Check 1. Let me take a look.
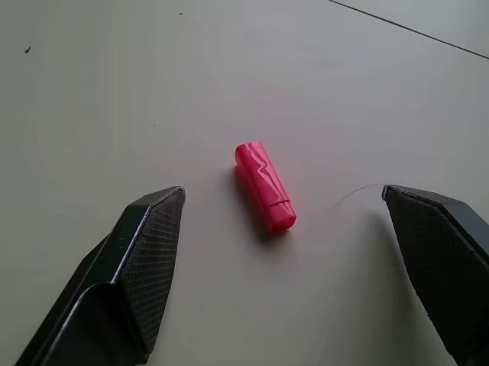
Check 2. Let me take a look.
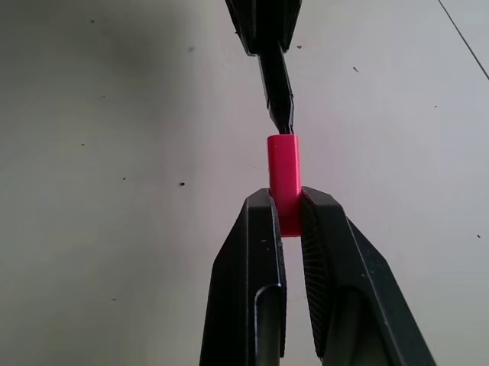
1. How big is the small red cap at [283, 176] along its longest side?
3.3 cm
